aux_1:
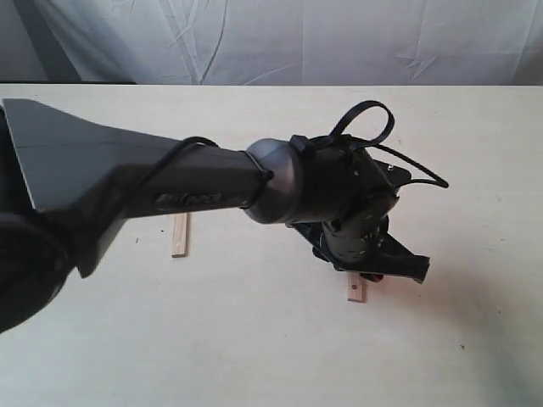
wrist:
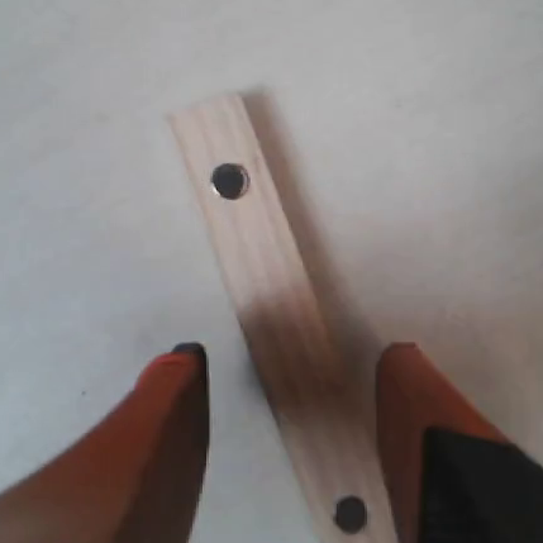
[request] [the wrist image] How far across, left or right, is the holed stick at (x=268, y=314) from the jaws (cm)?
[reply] 0.6 to the left
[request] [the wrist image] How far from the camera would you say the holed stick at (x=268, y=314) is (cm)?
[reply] 13.1
